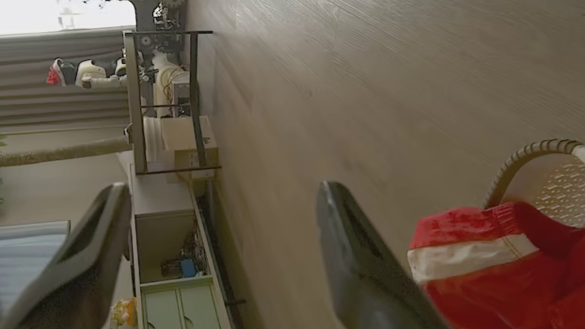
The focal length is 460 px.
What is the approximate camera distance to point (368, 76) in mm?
946

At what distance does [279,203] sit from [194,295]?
0.718 meters

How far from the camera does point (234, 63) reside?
79.49 inches

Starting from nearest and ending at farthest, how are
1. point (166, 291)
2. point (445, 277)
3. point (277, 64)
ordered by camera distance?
1. point (445, 277)
2. point (277, 64)
3. point (166, 291)

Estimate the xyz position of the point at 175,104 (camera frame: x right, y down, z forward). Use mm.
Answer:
(-753, -381, 2941)

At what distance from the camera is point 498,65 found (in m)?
0.631

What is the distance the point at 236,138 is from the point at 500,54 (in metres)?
1.601

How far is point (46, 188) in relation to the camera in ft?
10.087

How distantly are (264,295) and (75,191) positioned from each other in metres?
1.767

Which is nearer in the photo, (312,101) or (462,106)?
(462,106)

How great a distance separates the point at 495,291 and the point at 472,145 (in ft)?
0.949

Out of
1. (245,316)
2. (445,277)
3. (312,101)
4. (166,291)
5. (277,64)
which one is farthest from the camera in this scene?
(245,316)

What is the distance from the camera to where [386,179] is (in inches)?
36.92

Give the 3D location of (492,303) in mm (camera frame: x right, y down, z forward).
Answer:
(178, 124, 469)

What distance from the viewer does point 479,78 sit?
667 millimetres

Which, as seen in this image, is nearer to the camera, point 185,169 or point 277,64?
point 277,64

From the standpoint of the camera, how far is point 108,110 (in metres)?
3.791

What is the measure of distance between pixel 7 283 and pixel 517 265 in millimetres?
2665

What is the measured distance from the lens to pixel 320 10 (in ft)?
3.657

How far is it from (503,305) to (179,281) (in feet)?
5.866

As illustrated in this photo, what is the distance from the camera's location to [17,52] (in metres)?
3.391

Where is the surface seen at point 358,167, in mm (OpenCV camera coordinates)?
(138, 6, 1041)
